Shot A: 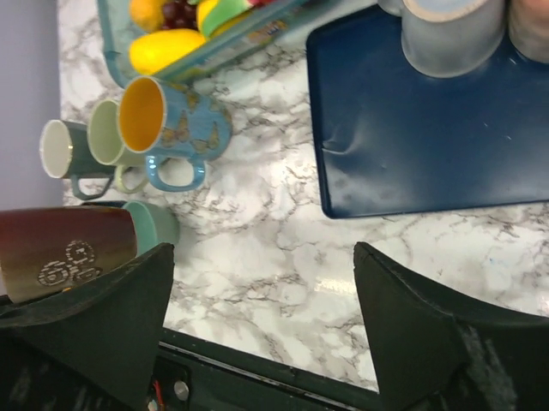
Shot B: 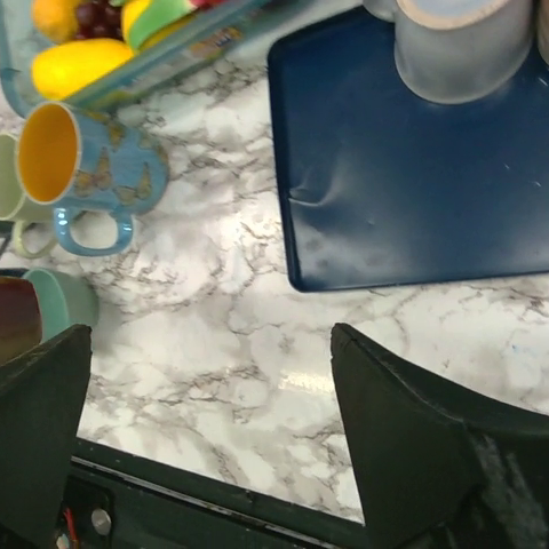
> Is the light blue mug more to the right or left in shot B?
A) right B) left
B) left
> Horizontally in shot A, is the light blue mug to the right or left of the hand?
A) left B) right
A) left
